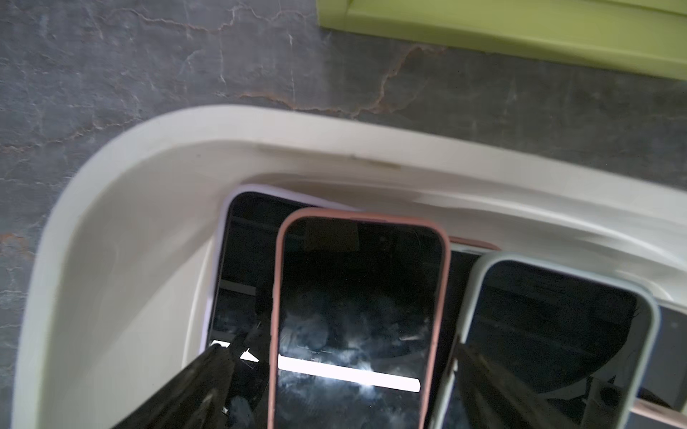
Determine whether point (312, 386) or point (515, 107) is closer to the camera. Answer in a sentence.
Between point (312, 386) and point (515, 107), the one more in the foreground is point (312, 386).
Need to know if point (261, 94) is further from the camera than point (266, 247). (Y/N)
Y
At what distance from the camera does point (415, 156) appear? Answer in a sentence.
The z-distance from the camera to point (415, 156) is 0.064m.
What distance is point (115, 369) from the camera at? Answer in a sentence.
Relative to the camera, point (115, 369) sits at a depth of 0.096m.
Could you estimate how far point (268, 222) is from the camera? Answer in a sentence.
In this image, the depth of point (268, 222) is roughly 0.116m.
